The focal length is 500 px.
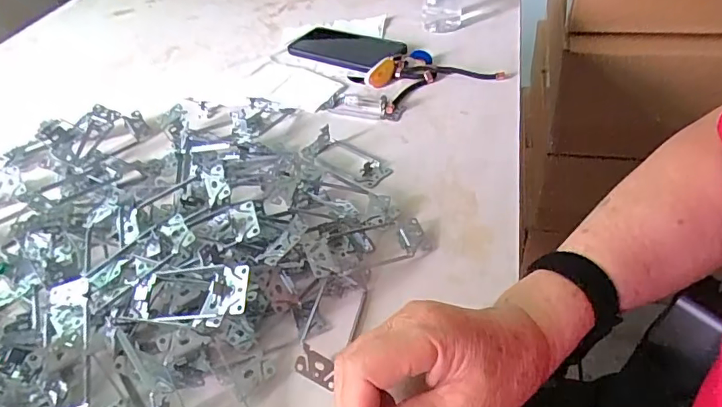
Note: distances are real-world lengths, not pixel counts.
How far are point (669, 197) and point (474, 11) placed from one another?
49.4 cm

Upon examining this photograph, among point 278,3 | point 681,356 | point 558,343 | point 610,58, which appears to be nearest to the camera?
point 558,343

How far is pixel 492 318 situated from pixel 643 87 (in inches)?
26.36

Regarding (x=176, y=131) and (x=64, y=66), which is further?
(x=64, y=66)

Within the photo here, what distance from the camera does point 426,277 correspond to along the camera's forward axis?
1.332 ft

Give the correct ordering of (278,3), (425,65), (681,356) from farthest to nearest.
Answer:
(278,3) > (425,65) > (681,356)

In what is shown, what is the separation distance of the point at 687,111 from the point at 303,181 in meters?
0.70

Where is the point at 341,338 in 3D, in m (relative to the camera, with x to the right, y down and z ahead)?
(-0.015, 0.100, 0.368)

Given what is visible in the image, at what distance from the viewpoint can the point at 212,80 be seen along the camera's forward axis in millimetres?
667

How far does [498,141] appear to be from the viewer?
0.51 m

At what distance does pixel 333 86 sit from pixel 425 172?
201mm

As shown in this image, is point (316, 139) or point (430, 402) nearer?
point (430, 402)

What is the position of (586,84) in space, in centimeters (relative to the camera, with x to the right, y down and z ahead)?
(36.3, -19.1, 79.8)

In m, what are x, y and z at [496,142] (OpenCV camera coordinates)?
(0.139, -0.063, 0.508)

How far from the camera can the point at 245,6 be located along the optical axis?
85.7cm

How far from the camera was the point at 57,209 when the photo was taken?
45.9cm

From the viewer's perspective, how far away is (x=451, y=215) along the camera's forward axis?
0.44 metres

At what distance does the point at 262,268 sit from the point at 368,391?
15.1 cm

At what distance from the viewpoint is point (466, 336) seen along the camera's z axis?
27.2 centimetres

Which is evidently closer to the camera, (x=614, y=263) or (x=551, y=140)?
(x=614, y=263)

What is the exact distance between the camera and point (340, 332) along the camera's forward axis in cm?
37.2

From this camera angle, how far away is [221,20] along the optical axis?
826 mm

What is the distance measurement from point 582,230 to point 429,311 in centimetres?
13.6
